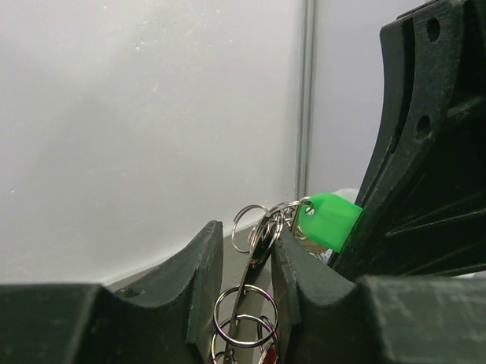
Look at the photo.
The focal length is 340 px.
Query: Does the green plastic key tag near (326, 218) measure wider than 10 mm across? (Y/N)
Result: Y.
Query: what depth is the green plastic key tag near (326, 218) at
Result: 14.2 cm.
